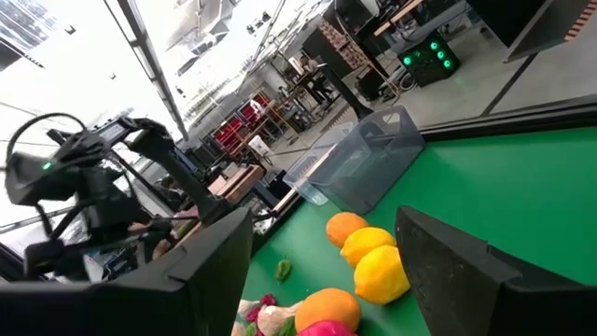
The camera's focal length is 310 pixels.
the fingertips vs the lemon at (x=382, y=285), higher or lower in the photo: Higher
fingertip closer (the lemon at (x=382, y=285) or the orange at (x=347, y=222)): The lemon
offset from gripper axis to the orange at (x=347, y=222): 6.2 cm right / 17.5 cm down
